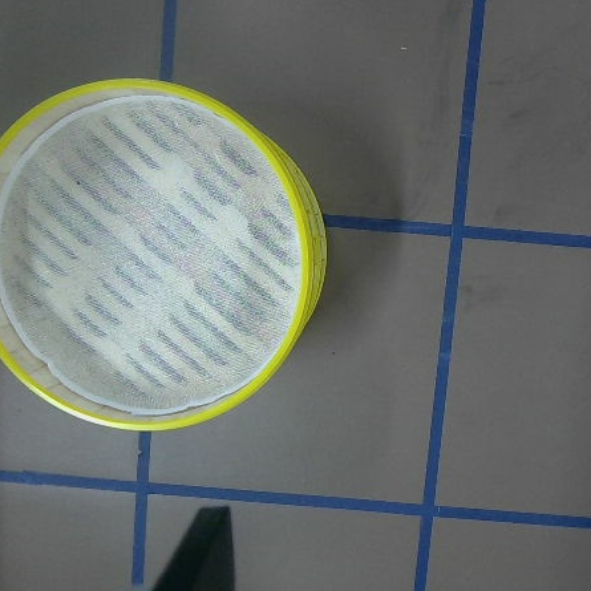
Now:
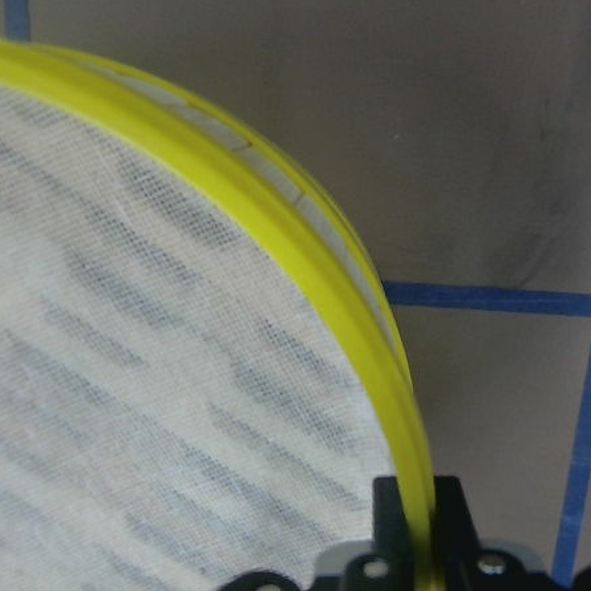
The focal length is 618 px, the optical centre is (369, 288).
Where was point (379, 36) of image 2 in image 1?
[340, 94]
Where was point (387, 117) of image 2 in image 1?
[343, 132]
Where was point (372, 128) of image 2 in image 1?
[336, 137]
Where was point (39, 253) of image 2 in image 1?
[195, 166]
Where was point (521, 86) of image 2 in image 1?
[408, 119]
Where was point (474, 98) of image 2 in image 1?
[386, 124]
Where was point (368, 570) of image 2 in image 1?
on the gripper
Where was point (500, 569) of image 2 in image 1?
on the gripper
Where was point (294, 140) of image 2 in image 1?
[297, 142]
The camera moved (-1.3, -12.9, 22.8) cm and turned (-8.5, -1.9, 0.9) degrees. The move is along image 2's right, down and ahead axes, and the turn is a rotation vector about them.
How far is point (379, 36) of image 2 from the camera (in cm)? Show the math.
Match in image 1: (340, 94)
Lens distortion: small
With the camera's turn undone = (340, 94) rotated by (8.5, 1.9, -0.9) degrees = (355, -12)
Parallax in y = -12 - 36 = -48 px
Pixels from centre = -12 - 288 = -300 px
Depth = (focal length * move down - pixels from centre * move ahead) / parallax = (618 * (-12.9) - (-300) * 22.8) / (-48) = (-7972.2 - (-6840)) / (-48) = -1132.2 / (-48) = 23.6 cm
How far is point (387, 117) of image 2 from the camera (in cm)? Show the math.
Match in image 1: (343, 132)
Lens distortion: small
With the camera's turn undone = (343, 132) rotated by (8.5, 1.9, -0.9) degrees = (359, 30)
Parallax in y = 30 - 117 = -87 px
Pixels from centre = 30 - 288 = -258 px
Depth = (focal length * move down - pixels from centre * move ahead) / parallax = (618 * (-12.9) - (-258) * 22.8) / (-87) = (-7972.2 - (-5882.4)) / (-87) = -2089.8 / (-87) = 24.0 cm
